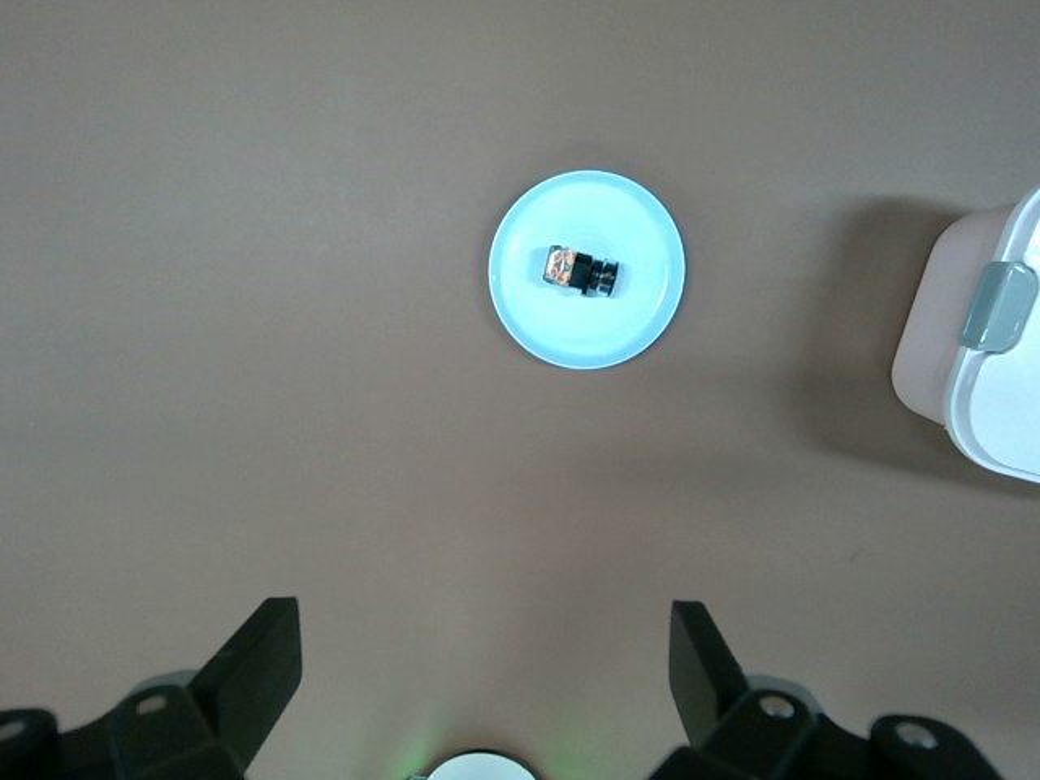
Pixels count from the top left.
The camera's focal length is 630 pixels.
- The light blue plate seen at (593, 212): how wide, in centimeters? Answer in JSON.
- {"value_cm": 18.6}
